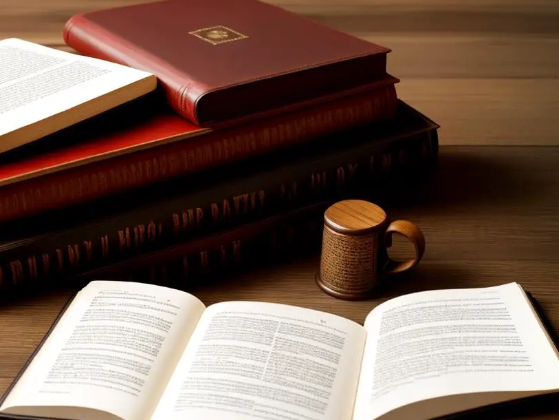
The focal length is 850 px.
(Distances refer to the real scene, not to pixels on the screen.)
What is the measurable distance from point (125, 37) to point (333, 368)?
1.97 ft

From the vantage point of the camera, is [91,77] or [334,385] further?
[91,77]

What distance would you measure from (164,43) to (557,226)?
58cm

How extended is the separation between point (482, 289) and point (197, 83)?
0.41 metres

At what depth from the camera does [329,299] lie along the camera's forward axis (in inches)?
38.1

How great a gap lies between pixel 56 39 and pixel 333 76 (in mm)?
771

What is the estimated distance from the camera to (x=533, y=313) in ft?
2.95

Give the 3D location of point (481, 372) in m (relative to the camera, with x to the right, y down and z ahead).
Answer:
(0.19, 0.15, 0.80)

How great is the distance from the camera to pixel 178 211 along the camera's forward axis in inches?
39.1

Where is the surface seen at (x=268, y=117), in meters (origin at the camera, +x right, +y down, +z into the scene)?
(-0.01, -0.11, 1.06)

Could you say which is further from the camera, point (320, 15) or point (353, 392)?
point (320, 15)

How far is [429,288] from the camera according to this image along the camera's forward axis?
988mm

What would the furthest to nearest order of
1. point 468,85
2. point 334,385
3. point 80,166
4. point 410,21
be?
point 410,21 → point 468,85 → point 80,166 → point 334,385

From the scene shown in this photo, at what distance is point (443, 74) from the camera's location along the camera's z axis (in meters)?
1.55

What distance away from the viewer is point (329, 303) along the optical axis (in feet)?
3.15

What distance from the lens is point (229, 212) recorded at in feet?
3.38

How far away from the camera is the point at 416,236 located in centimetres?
96

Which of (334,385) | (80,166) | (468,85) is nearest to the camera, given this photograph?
(334,385)

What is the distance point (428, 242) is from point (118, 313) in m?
0.42

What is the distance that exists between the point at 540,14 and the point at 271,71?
1037 millimetres

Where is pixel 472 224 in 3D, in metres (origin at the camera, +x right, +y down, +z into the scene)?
(0.26, 0.02, 1.12)

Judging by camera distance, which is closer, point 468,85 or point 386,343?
point 386,343

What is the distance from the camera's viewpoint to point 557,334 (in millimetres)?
910
